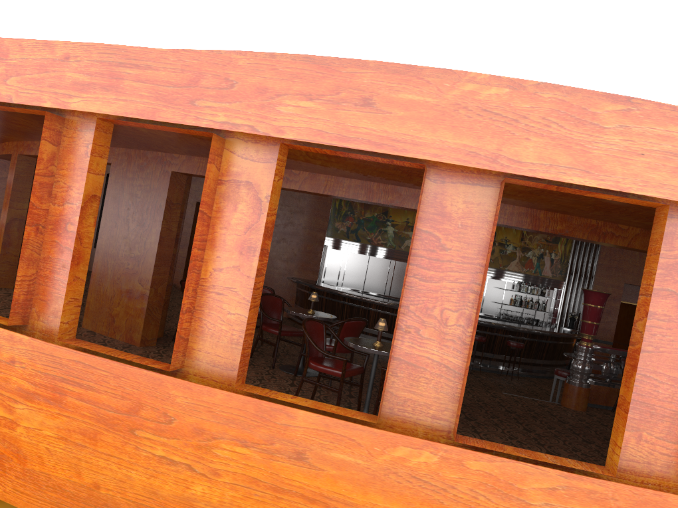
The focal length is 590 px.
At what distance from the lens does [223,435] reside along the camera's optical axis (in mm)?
3330

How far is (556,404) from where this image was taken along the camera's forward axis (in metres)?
8.02

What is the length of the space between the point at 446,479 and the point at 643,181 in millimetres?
1839

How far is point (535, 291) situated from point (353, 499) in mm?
13033

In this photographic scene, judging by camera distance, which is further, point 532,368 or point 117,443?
point 532,368

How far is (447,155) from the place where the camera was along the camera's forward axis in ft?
10.3

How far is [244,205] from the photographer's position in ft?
11.8

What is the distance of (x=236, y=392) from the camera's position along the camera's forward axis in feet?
11.6

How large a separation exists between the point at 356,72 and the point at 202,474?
242cm

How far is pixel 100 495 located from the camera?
352 cm

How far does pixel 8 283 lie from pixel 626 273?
13.6m

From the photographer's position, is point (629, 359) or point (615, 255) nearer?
point (629, 359)

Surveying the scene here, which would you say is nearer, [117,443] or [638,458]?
[638,458]

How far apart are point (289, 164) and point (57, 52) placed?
7.89ft

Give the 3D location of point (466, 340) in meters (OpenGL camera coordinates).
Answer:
(0.72, -0.48, -3.30)

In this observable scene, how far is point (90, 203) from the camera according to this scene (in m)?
3.81

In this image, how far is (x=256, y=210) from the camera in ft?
11.7

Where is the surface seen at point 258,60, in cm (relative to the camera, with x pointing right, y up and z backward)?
(-46, 110, -336)

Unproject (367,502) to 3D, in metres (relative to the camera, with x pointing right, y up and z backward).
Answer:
(0.16, -1.33, -3.15)

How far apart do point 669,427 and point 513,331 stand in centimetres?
948

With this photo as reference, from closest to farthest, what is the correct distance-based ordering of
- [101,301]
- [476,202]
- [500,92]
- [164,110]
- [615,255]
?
[500,92] → [476,202] → [164,110] → [101,301] → [615,255]

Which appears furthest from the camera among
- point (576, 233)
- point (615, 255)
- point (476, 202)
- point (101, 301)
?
point (615, 255)

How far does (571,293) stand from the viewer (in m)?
15.0
